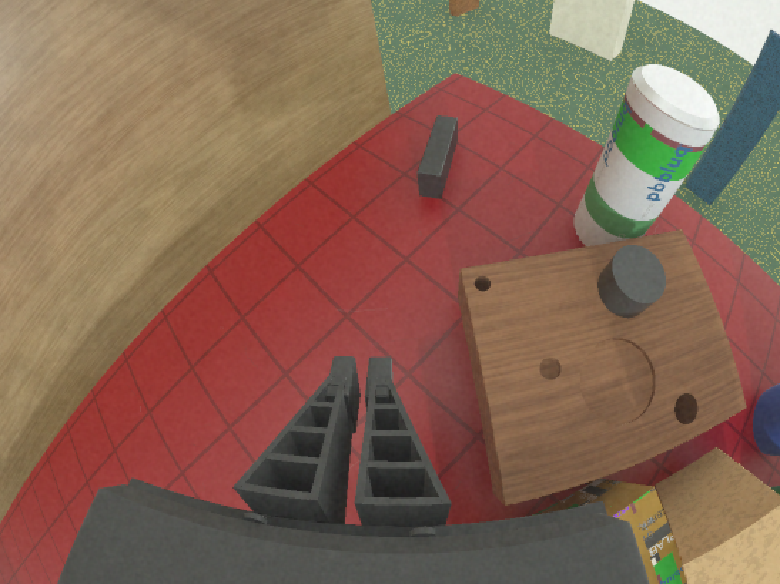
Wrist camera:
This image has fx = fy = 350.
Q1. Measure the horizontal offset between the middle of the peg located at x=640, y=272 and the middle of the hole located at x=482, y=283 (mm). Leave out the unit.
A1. 85

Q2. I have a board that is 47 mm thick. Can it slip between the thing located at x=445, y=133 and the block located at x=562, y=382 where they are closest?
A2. Yes.

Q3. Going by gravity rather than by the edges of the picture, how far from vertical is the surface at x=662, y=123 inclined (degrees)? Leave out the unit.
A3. 0

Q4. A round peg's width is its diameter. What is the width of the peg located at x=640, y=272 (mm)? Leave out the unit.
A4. 34

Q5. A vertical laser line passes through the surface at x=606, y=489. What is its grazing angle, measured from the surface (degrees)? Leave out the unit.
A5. 0

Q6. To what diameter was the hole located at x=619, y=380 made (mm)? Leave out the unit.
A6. 47

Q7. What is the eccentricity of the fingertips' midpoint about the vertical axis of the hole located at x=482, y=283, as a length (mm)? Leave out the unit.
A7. 78

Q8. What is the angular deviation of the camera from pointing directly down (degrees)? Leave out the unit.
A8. 25

